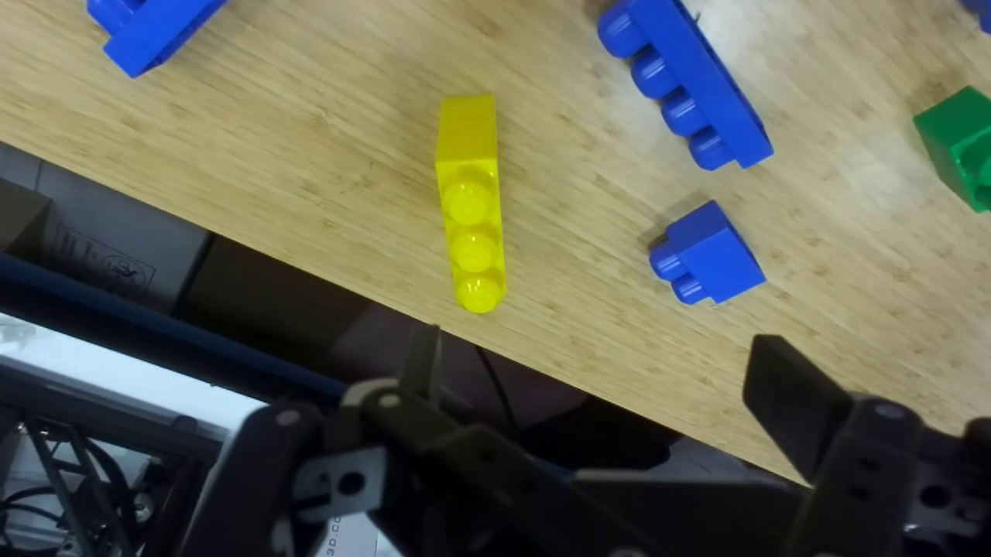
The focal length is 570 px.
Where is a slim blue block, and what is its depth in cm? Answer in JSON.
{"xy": [688, 86], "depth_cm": 29.7}
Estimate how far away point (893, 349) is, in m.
0.500
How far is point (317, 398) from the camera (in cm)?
51.7
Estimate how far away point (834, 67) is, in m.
0.324
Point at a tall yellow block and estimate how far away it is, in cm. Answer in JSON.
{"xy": [471, 206], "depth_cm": 27.6}
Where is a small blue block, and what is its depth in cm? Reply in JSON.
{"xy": [712, 251], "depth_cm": 37.9}
